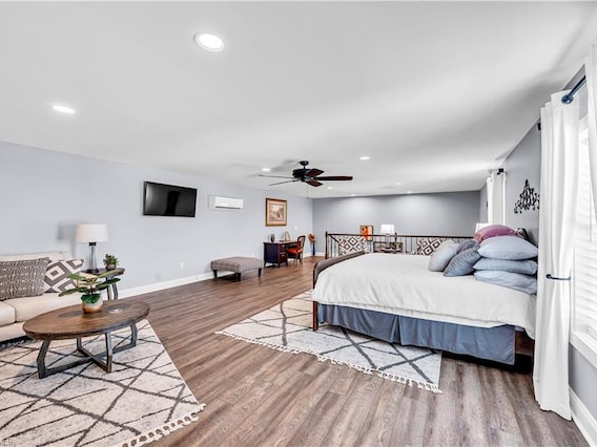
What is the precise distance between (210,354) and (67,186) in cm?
354

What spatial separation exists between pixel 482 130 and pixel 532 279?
5.64ft

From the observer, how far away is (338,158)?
14.9ft

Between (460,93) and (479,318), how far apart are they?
6.46 feet

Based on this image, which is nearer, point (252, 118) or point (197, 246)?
point (252, 118)

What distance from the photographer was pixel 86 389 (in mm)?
2242

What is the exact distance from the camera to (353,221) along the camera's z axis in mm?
10935

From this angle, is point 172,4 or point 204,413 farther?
point 204,413

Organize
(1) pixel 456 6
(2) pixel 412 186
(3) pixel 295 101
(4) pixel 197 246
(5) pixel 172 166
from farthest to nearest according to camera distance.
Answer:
(2) pixel 412 186, (4) pixel 197 246, (5) pixel 172 166, (3) pixel 295 101, (1) pixel 456 6

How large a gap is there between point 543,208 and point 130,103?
351cm

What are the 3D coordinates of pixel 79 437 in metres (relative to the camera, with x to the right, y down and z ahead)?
(-1.36, 1.33, 1.74)

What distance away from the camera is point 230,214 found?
23.8 feet

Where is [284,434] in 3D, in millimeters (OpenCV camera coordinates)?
(-88, 1327, 1727)

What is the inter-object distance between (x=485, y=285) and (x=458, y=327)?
469mm

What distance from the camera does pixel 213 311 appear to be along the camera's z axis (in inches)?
164

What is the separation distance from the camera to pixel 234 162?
4777mm

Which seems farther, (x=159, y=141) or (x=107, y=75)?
(x=159, y=141)

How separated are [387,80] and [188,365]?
117 inches

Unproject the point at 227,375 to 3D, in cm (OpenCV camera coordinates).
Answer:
(-62, 133, 242)

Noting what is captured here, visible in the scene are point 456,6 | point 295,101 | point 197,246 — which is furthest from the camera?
point 197,246

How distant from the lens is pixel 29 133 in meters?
3.37

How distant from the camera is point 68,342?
3127 mm

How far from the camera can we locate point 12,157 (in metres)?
3.74
